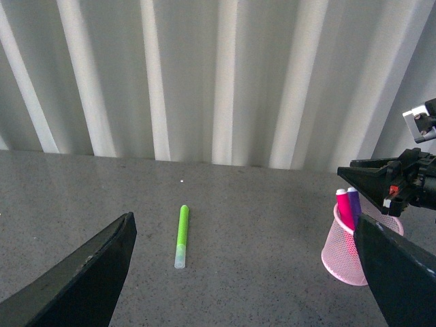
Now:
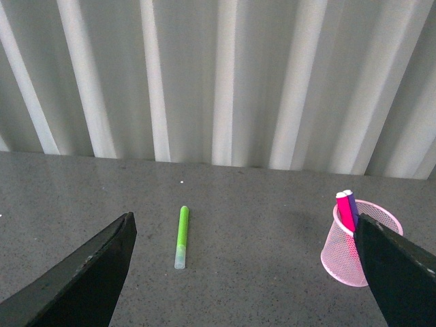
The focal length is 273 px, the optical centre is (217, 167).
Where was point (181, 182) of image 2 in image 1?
[181, 181]
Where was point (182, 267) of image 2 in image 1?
[182, 266]
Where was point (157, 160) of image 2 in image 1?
[156, 159]
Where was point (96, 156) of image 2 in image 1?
[95, 155]
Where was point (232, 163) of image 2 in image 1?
[232, 162]
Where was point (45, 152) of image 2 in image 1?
[45, 151]
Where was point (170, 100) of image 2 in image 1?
[170, 99]
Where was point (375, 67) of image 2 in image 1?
[376, 66]
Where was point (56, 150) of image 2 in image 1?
[56, 149]
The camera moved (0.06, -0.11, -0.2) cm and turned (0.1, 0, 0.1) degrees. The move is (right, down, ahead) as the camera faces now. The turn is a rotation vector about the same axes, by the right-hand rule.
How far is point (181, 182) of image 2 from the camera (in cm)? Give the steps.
Same point in image 1: (181, 181)
Lens distortion: small
Without the rotation = (181, 181) rotated by (-0.1, 0, -0.1) degrees = (181, 182)
Shift in x = 181 - 181 = 0 px, too small to triangulate
Depth by eye ≈ 61.2 cm
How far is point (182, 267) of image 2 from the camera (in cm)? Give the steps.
Same point in image 1: (182, 266)
Lens distortion: small
Without the rotation = (182, 266) rotated by (-0.1, 0, -0.1) degrees = (182, 267)
Shift in x = 182 - 182 = 0 px, too small to triangulate
Depth by eye ≈ 41.2 cm
